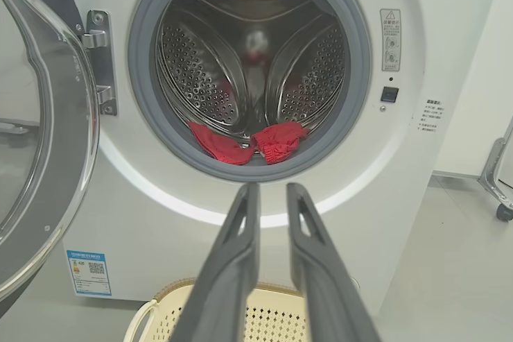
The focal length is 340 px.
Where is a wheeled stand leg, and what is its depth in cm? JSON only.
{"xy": [505, 211], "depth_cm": 100.9}
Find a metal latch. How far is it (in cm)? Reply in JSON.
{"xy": [96, 37], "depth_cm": 40.3}
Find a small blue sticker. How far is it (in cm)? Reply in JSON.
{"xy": [87, 261], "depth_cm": 54.4}
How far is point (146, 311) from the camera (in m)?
0.451
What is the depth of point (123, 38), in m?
0.420
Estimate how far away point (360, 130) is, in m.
0.465
